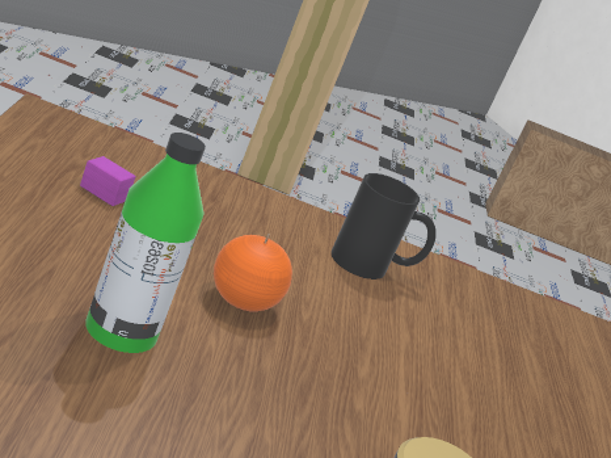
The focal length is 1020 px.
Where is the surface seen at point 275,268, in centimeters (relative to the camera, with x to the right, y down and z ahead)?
(-2.8, 3.8, 98.7)

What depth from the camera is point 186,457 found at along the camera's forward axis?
0.798m

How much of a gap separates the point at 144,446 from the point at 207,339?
177mm

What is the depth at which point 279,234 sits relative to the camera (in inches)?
47.17

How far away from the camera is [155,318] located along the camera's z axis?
882mm

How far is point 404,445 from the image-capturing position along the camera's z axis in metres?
0.859

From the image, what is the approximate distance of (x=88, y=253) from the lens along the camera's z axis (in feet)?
3.299

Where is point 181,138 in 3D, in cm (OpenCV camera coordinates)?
(-10.1, -7.4, 83.5)

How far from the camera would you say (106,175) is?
3.604 ft

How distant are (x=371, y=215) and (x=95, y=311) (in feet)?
1.238

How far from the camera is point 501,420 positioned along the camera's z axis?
1.018m

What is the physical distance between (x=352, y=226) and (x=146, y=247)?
1.230 feet

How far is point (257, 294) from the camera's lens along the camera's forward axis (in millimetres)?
984
